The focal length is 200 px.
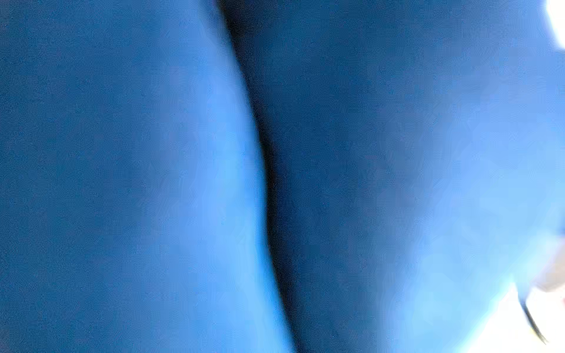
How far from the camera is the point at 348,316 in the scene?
4.3cm

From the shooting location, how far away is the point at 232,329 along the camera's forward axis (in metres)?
0.032

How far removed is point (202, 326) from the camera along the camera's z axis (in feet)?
0.095

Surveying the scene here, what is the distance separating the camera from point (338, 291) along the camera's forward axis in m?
0.042

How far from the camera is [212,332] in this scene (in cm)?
3.0

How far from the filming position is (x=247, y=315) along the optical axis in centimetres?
3.7

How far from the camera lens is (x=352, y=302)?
42 mm

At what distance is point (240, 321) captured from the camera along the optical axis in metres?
0.034
